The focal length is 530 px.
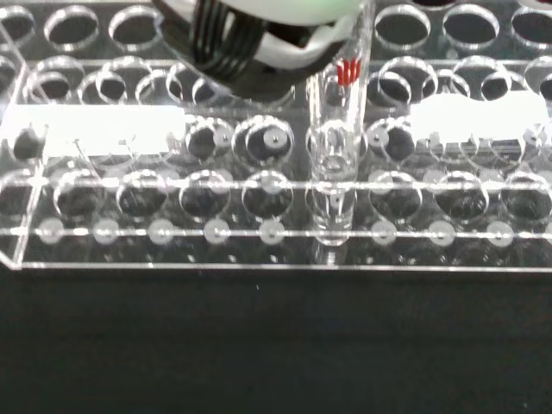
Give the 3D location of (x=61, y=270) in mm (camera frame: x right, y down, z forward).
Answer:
(-93, 27, 227)

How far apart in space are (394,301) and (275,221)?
59 mm

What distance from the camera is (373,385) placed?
0.201 m

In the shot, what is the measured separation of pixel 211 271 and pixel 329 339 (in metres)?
0.057

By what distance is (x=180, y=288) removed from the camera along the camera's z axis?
0.221 meters

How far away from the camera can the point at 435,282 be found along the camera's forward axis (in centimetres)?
21.9

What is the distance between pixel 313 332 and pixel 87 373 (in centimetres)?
9.0

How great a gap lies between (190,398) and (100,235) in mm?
81

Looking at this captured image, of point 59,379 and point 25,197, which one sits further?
point 25,197

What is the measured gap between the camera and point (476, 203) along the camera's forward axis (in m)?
0.228

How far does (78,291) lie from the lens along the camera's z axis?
222mm

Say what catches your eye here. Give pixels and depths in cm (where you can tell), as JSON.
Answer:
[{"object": "clear test tube", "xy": [335, 164]}, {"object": "rack", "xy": [172, 207], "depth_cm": 23.4}]

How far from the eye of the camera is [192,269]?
0.738 feet

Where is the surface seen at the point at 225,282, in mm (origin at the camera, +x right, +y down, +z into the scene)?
(-22, 31, 222)

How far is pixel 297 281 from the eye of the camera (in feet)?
0.725

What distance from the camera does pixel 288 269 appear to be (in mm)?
223
